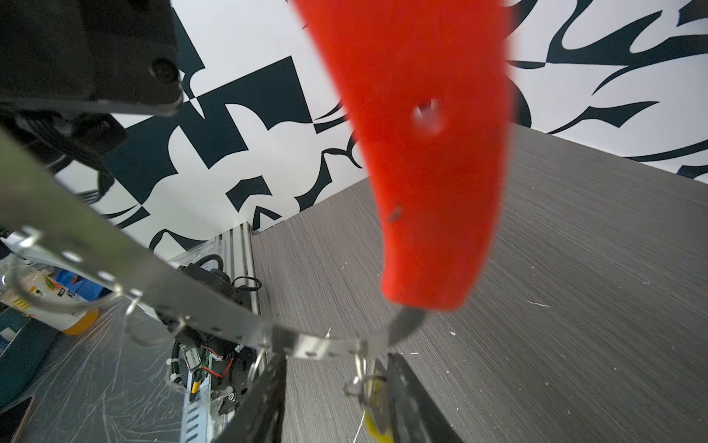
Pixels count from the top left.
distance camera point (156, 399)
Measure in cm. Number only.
38.3
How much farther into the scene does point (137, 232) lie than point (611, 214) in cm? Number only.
20.2
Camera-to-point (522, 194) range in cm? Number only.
46.2
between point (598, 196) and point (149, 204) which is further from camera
point (149, 204)
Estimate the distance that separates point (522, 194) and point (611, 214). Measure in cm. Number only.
11.7
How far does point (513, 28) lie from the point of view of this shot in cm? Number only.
56.5
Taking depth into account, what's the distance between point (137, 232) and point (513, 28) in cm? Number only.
97.8
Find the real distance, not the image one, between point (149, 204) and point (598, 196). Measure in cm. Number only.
87.4
